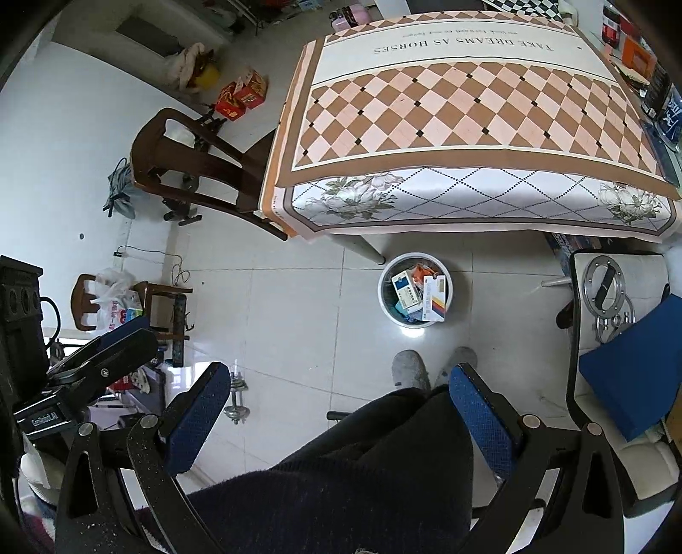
Could you work out the distance between the surface at (x=417, y=84) and the surface at (x=490, y=476)? Measure in inches.
About 57.0 inches
Identify whichever of the surface at (x=172, y=238) and the surface at (x=560, y=265) lies farther from the camera.
The surface at (x=172, y=238)
does the camera sit more than 19 inches from the surface at (x=228, y=167)
Write 1 for yes and 0 for no.
1
How far is the surface at (x=368, y=70) from where the picture was taken? Measure in inches.
About 18.5 inches
